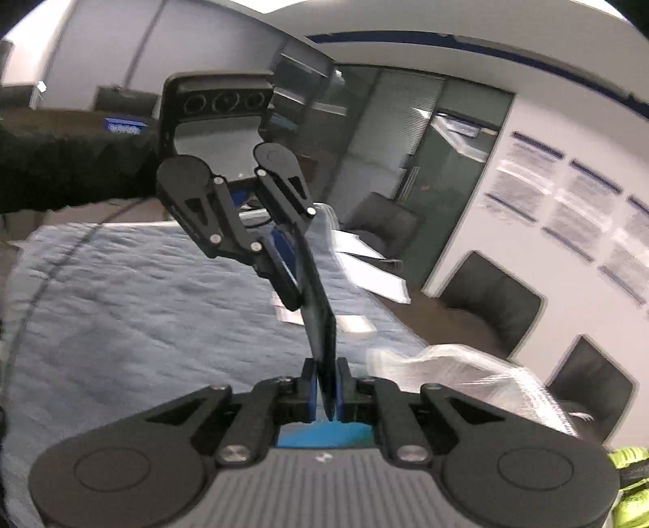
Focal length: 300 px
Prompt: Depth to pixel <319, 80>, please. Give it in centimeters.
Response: 374.3 centimeters.

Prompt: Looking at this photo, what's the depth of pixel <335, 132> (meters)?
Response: 3.835 meters.

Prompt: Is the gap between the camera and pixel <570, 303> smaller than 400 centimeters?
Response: Yes.

